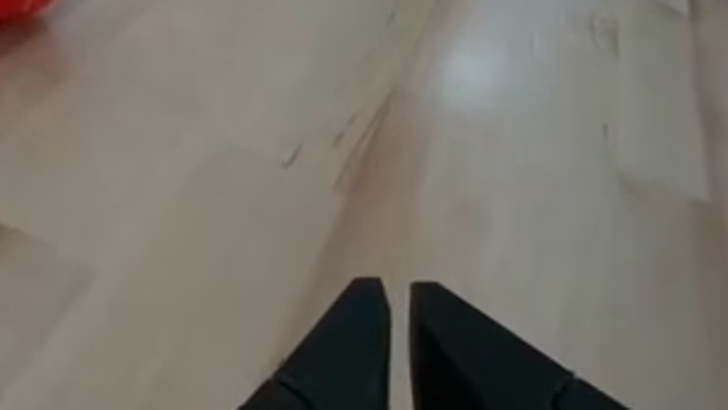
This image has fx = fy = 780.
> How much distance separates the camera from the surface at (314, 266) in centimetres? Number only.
21.9
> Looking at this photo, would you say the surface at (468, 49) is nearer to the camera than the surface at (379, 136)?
No.
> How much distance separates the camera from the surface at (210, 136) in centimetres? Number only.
24.1
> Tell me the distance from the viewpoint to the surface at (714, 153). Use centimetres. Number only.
35.1
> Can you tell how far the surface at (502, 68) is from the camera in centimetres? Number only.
33.7
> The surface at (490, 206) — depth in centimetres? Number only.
26.6
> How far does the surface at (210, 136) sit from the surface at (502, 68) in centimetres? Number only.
14.8
